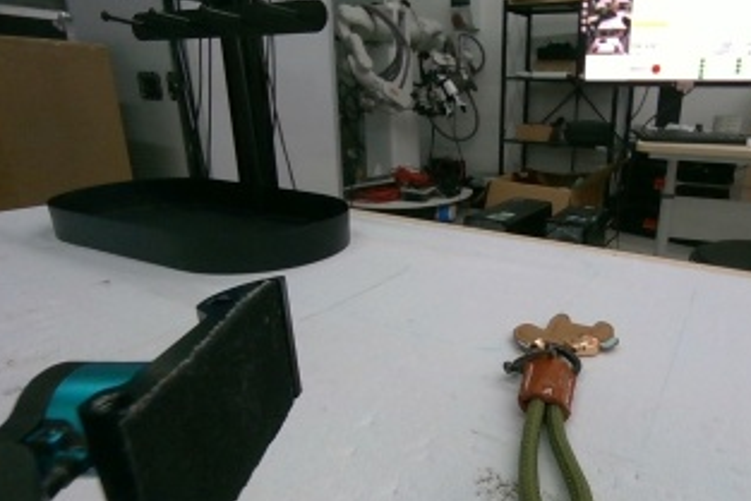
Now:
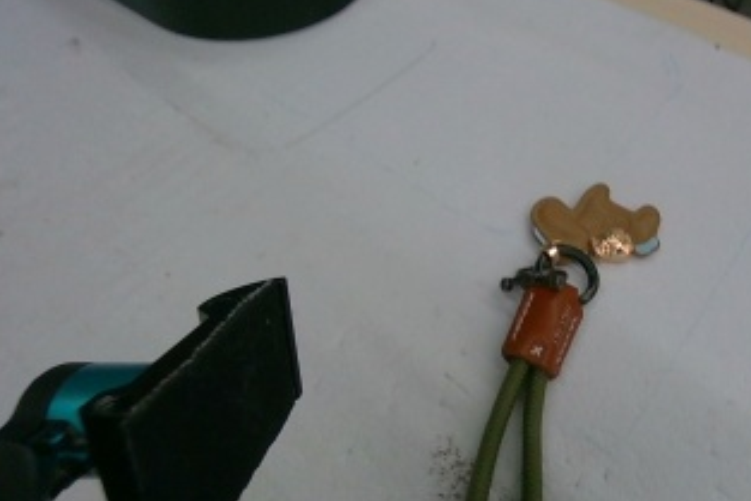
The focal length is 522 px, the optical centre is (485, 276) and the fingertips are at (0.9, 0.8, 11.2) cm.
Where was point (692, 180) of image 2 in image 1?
[627, 312]
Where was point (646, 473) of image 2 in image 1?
[670, 468]
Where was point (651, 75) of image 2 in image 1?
[574, 269]
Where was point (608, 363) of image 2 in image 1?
[607, 408]
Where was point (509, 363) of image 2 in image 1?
[526, 411]
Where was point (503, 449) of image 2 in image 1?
[541, 460]
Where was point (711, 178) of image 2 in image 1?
[640, 310]
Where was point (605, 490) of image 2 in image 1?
[641, 484]
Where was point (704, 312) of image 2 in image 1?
[669, 374]
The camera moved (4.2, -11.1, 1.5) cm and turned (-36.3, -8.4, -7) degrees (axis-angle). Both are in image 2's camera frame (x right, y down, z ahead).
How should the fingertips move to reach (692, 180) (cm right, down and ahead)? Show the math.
In image 1: (627, 312)
Lens distortion: small
Without the rotation = (627, 312) rotated by (36.3, 8.4, 7) degrees = (766, -34)
Parallax in y = -34 - 180 = -214 px
Pixels from centre = -34 - 276 = -310 px
Depth = (focal length * move down - pixels from centre * move ahead) / parallax = (522 * (-11.1) - (-310) * 1.5) / (-214) = (-5794.2 - (-465)) / (-214) = -5329.2 / (-214) = 24.9 cm
Right of the camera = (x - centre x) * depth / focal length = (692 - 485) * 24.9 / 522 = 9.9 cm
Down from the camera = (y - centre y) * depth / focal length = (180 - 276) * 24.9 / 522 = -4.6 cm
From the fingertips = (right, down, depth) - fingertips = (9.9, -4.6, 24.9) - (0.9, 0.8, 11.2) = (9.0, -5.4, 13.7) cm
Would closing now pinch that exact spot? no
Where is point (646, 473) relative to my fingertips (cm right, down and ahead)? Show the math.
In image 1: (670, 468)
Lens distortion: small
Without the rotation = (670, 468) rotated by (36.3, 8.4, 7) degrees = (749, 154)
Parallax in y = 154 - 473 = -319 px
Pixels from centre = 154 - 276 = -122 px
Depth = (focal length * move down - pixels from centre * move ahead) / parallax = (522 * (-11.1) - (-122) * 1.5) / (-319) = (-5794.2 - (-183)) / (-319) = -5611.2 / (-319) = 17.6 cm
Right of the camera = (x - centre x) * depth / focal length = (646 - 485) * 17.6 / 522 = 5.4 cm
Down from the camera = (y - centre y) * depth / focal length = (473 - 276) * 17.6 / 522 = 6.6 cm
From the fingertips = (right, down, depth) - fingertips = (5.4, 6.6, 17.6) - (0.9, 0.8, 11.2) = (4.5, 5.8, 6.4) cm
Would closing now pinch that exact spot? no
